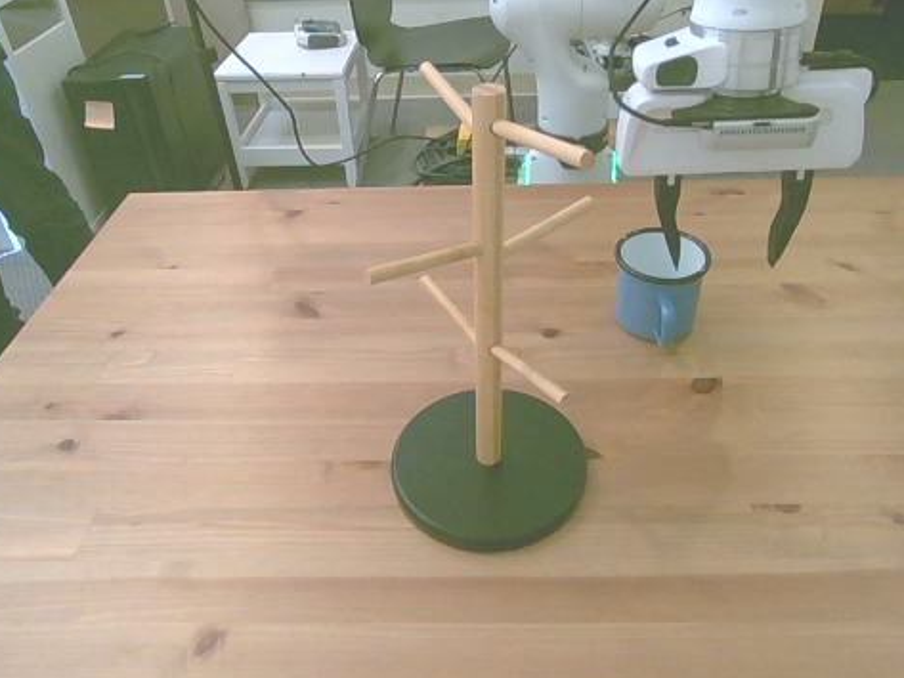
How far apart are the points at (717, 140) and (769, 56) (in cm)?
8.3
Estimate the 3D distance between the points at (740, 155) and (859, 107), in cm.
9.5
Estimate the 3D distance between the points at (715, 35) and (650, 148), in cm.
10.5
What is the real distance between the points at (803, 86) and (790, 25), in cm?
5.6
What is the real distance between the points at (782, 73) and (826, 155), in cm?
9.4
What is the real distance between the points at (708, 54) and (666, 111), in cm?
6.1
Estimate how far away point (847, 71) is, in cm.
59.9
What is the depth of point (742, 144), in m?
0.620
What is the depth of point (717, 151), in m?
0.625
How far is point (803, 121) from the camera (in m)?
0.609
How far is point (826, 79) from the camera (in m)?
0.592
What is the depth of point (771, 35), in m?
0.552
